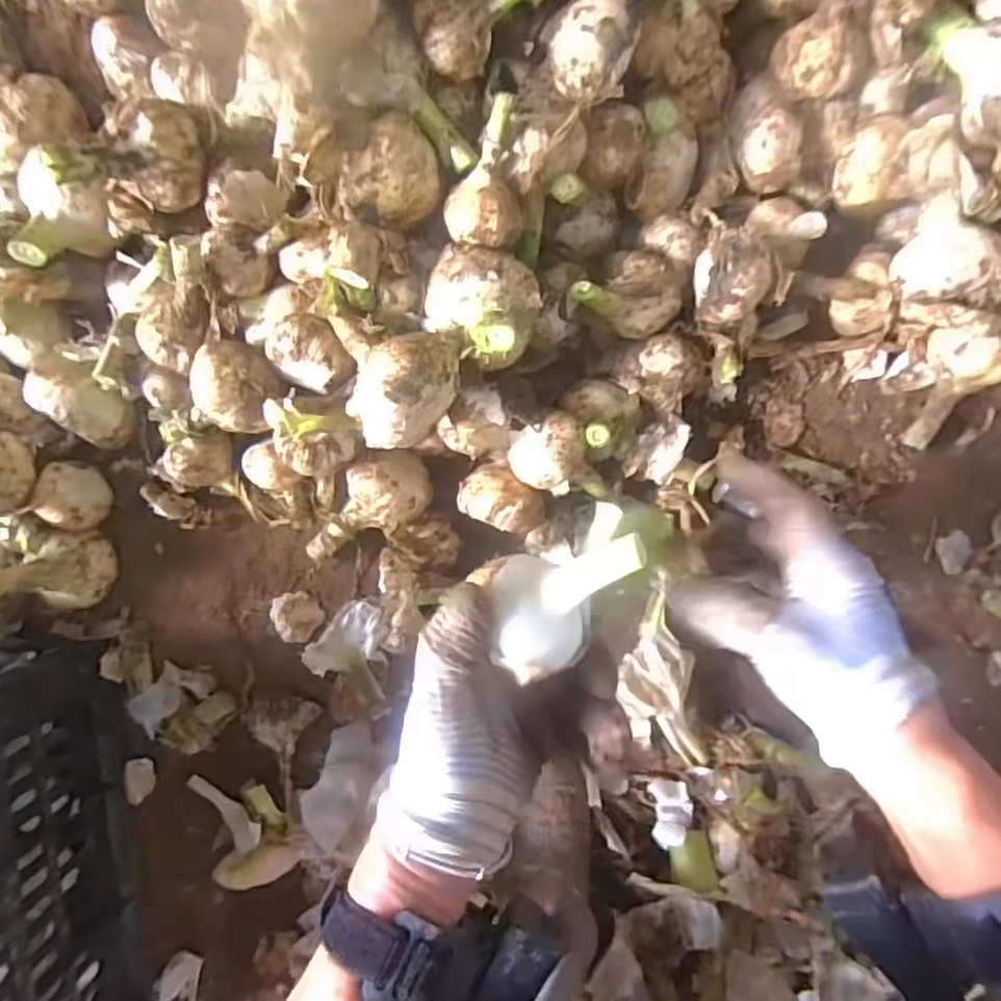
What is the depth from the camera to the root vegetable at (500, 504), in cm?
41.4
